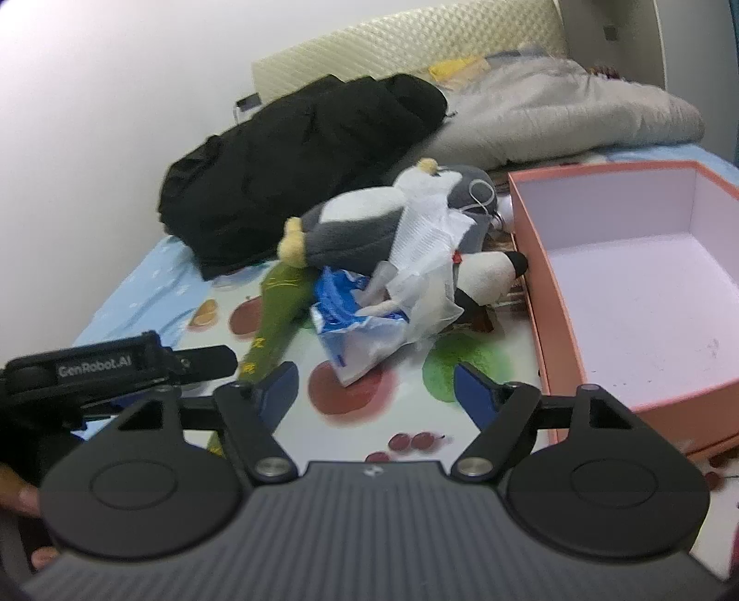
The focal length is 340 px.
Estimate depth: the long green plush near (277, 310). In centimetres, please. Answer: approximately 43.3 cm
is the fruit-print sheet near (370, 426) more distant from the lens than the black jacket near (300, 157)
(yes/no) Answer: no
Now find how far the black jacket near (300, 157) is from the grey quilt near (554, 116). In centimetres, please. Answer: approximately 52.7 cm
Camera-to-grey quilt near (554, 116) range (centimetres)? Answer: approximately 57.6 cm
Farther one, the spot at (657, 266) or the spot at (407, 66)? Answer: the spot at (407, 66)
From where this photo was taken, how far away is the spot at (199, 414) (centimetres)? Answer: approximately 7.8 cm
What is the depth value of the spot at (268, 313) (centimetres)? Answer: approximately 43.2 cm
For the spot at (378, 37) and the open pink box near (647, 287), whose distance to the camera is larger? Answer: the spot at (378, 37)
